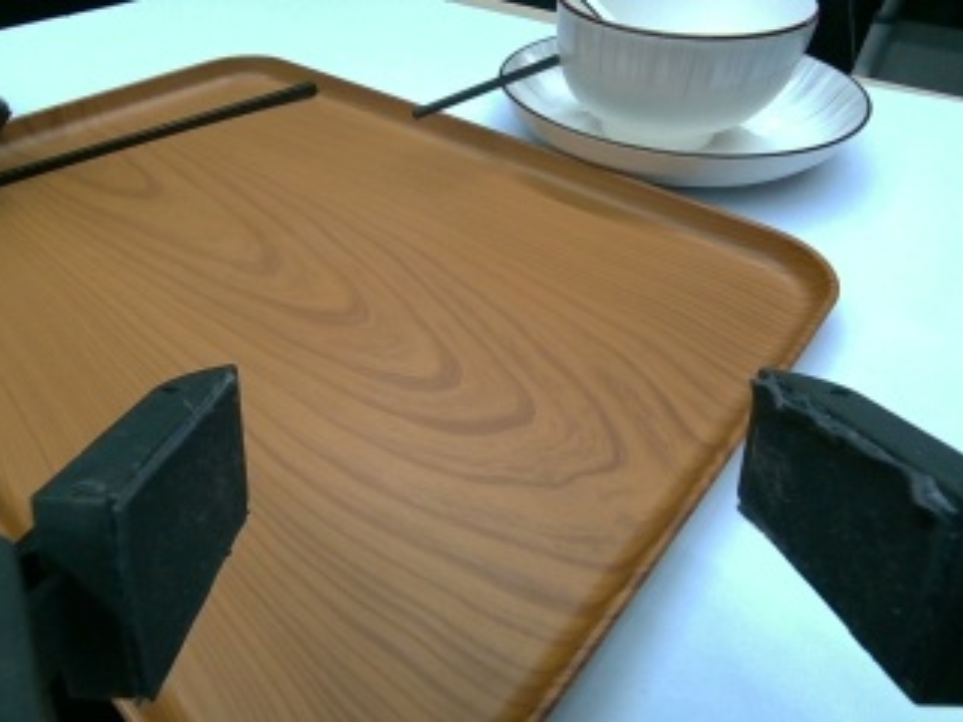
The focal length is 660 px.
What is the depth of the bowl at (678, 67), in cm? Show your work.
Physical size ≈ 9.8 cm
Edge pixels: (564, 75), (792, 75)
Size in pixels = 792 − 564 = 228 px
Depth = focal length × physical size / size in pixels = 660 × 9.8 / 228 = 28.4 cm
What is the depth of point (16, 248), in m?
0.27
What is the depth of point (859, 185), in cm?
31.6
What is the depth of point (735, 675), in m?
0.15
